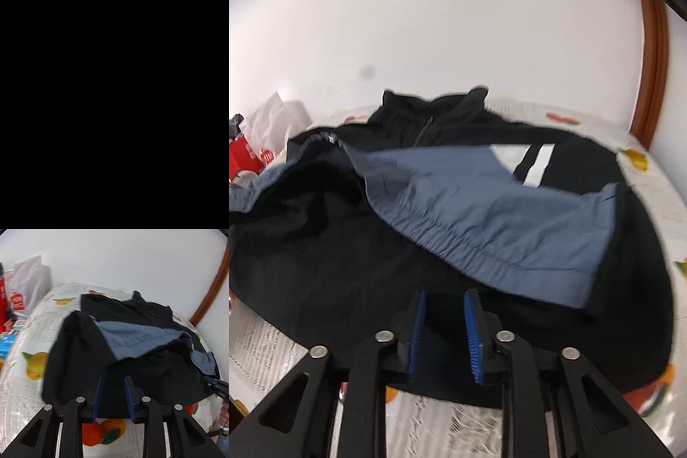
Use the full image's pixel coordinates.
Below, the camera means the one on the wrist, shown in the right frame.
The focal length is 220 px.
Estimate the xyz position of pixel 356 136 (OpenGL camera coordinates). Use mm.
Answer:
(-182, 172, -344)

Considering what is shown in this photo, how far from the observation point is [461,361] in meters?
0.124

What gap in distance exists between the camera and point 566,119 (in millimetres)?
414

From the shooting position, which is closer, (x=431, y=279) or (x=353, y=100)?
(x=431, y=279)

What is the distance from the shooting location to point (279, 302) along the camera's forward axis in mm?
144

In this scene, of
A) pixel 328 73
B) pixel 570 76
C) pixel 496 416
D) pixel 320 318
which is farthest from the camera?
pixel 328 73

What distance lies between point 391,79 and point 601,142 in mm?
498

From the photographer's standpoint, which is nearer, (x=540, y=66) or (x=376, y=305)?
(x=376, y=305)

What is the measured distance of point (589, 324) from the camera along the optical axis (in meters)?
0.128

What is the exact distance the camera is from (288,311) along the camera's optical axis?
5.53 inches

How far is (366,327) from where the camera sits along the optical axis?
13.9 cm

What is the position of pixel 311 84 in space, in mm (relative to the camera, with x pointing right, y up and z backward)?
(-421, 440, -434)

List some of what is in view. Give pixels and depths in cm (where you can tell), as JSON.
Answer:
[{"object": "grey-blue panel", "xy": [493, 214]}, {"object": "jacket", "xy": [317, 253], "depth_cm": 18.0}]

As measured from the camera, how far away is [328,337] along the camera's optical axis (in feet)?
0.434

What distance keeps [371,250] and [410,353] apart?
133 millimetres

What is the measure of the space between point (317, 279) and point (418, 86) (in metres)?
0.486

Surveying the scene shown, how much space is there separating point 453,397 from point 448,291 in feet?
0.251

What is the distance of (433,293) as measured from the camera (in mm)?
155
